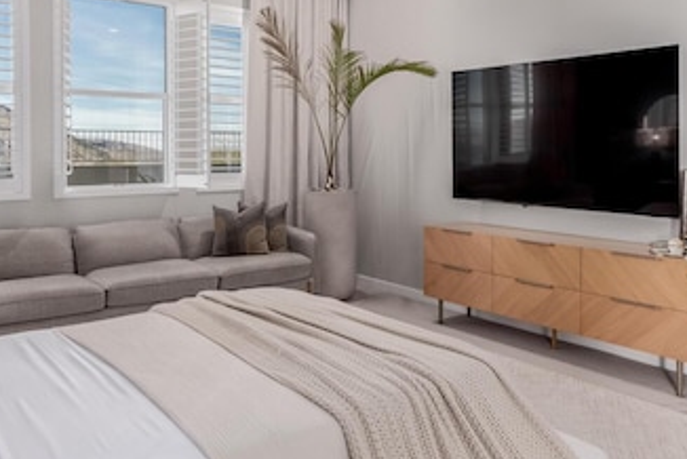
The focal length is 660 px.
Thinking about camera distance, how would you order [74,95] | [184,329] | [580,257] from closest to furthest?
[184,329]
[580,257]
[74,95]

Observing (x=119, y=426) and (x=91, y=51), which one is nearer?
(x=119, y=426)

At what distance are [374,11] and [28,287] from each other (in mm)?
3336

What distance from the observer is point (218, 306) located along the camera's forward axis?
2.63 meters

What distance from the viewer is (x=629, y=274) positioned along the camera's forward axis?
131 inches

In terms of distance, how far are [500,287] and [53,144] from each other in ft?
9.88

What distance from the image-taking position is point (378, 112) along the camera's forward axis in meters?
5.37

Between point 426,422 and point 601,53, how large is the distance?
284 centimetres

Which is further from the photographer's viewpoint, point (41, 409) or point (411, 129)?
point (411, 129)

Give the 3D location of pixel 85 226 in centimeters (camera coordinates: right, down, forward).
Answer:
(-169, -4, 438)

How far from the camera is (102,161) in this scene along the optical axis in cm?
461

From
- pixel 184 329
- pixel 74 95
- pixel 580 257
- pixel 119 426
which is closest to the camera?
pixel 119 426

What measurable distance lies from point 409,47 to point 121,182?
7.82 feet

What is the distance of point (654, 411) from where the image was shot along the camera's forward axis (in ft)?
10.1

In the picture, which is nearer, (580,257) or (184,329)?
(184,329)

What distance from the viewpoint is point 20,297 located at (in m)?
3.51

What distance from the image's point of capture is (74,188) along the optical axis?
175 inches

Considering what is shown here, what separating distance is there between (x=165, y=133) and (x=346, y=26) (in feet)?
6.11

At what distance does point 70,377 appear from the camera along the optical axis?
197cm

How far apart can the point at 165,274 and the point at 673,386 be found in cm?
282

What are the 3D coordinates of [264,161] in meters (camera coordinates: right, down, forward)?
(-0.62, -0.55, 5.17)

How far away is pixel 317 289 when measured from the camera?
5022mm

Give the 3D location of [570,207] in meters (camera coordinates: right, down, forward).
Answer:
(1.35, -0.14, 3.93)
